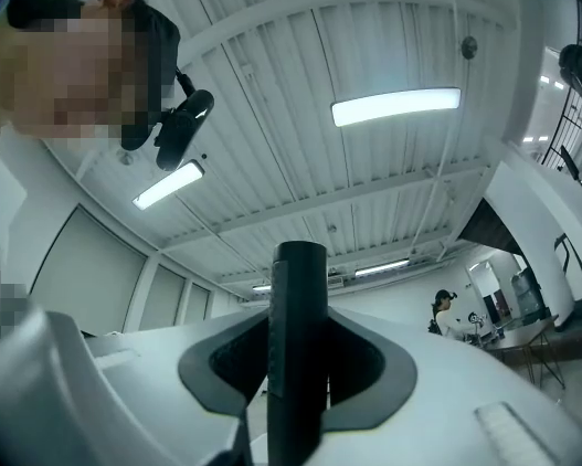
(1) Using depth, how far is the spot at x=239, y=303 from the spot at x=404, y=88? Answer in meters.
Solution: 5.67 m
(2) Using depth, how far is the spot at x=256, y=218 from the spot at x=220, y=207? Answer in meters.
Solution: 0.54 m
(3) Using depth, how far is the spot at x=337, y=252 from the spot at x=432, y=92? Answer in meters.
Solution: 2.86 m
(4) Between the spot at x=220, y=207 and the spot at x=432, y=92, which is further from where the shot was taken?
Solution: the spot at x=220, y=207
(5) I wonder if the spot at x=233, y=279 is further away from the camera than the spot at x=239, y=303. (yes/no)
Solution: no
